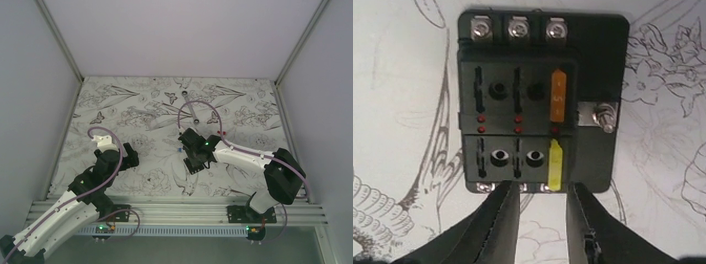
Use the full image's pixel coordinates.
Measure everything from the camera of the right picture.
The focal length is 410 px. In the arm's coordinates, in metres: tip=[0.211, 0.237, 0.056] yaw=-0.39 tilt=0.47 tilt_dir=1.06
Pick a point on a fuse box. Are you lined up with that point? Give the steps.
Fuse box: at (535, 103)
Spot straight below the gripper: (531, 157)
Error right in the picture ≈ 0.002 m
Error up in the picture ≈ 0.024 m
Picture right, in the arm's axes = (cos(yaw), sin(yaw)) = (cos(-0.39), sin(-0.39)) = (0.925, -0.380)
Picture up, in the arm's axes = (-sin(yaw), cos(yaw)) = (0.380, 0.925)
Move = error right × picture right + error up × picture up = 0.002 × (0.925, -0.380) + 0.024 × (0.380, 0.925) = (0.011, 0.021) m
Goal = tip + move = (0.211, 0.237) + (0.011, 0.021) = (0.222, 0.258) m
Distance to move = √(0.011² + 0.021²) = 0.024 m
Lined up (within 0.02 m)? 0.024 ≥ 0.02, so no
